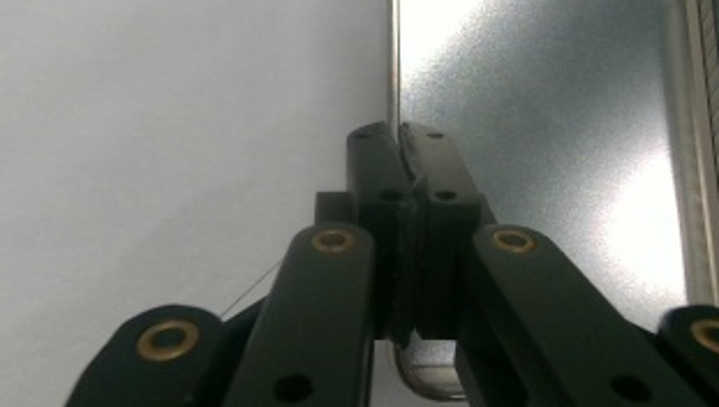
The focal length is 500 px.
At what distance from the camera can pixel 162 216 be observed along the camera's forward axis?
0.141 meters

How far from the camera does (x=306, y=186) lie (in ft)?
0.487

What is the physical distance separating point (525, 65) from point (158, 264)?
124 mm

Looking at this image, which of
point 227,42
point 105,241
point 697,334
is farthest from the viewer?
point 227,42

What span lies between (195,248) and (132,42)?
0.070 m

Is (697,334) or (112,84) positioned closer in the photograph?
(697,334)

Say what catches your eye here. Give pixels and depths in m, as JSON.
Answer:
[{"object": "silver phone", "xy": [551, 128], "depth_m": 0.151}]

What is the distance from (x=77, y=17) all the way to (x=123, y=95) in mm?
33

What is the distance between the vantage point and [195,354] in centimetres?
6.1

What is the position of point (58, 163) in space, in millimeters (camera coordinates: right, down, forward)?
(-86, -12, 143)

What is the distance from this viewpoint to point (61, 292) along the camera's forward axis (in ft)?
0.431

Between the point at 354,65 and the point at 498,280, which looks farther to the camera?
the point at 354,65

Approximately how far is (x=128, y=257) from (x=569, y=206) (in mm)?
125

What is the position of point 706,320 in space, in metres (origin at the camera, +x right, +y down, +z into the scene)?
(0.047, 0.016, 0.067)

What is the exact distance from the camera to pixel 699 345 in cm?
6.3

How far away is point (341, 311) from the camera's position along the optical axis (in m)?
0.066

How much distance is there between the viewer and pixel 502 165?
0.482 feet

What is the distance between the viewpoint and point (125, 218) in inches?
5.49
